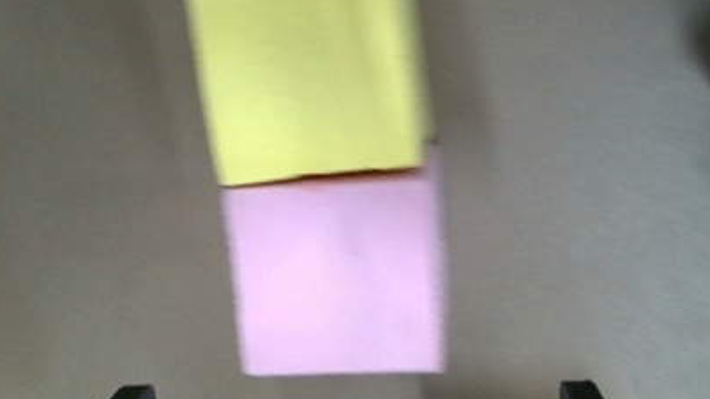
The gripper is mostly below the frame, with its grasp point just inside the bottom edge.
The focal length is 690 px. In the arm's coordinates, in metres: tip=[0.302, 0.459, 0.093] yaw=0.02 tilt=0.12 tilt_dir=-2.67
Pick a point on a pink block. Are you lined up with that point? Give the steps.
Pink block: pixel (336, 255)
Spot straight below the gripper: (381, 323)
Offset right in the image ≈ -0.013 m
Offset up in the image ≈ 0.020 m
Image right, in the arm's axes = (cos(yaw), sin(yaw)) = (cos(0.02), sin(0.02)) = (1.000, 0.020)
Image up, in the arm's axes = (-sin(yaw), cos(yaw)) = (-0.020, 1.000)
Move = offset right · image right + offset up · image up = -0.013 · (1.000, 0.020) + 0.020 · (-0.020, 1.000) = (-0.013, 0.020) m
Goal = tip + move = (0.302, 0.459) + (-0.013, 0.020) = (0.289, 0.479) m
Length of the move = √((-0.013)² + 0.020²) = 0.024 m
Lined up (within 0.02 m)? 0.024 ≥ 0.02, so no
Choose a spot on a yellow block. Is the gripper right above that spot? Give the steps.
Yellow block: pixel (308, 43)
Spot straight below the gripper: (381, 323)
Offset right in the image ≈ -0.019 m
Offset up in the image ≈ 0.081 m
Image right, in the arm's axes = (cos(yaw), sin(yaw)) = (cos(0.02), sin(0.02)) = (1.000, 0.020)
Image up, in the arm's axes = (-sin(yaw), cos(yaw)) = (-0.020, 1.000)
Move = offset right · image right + offset up · image up = -0.019 · (1.000, 0.020) + 0.081 · (-0.020, 1.000) = (-0.021, 0.081) m
Goal = tip + move = (0.302, 0.459) + (-0.021, 0.081) = (0.281, 0.540) m
Length of the move = √((-0.021)² + 0.081²) = 0.084 m
Lined up (within 0.02 m)? 0.084 ≥ 0.02, so no
